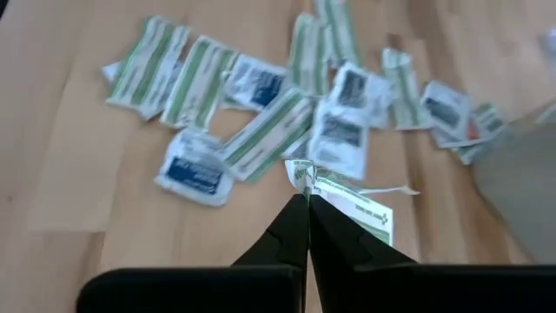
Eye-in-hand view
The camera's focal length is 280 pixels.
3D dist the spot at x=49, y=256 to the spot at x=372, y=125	0.246m
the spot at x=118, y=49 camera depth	0.215m
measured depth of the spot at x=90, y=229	0.172m
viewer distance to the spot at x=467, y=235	0.233m
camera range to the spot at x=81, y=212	0.173m
